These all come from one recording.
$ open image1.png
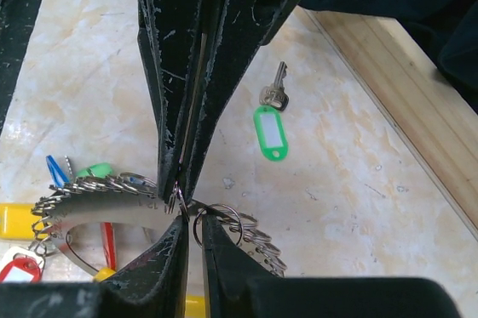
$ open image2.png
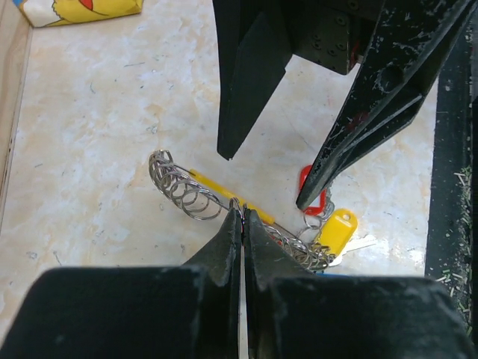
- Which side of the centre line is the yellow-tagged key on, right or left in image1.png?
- left
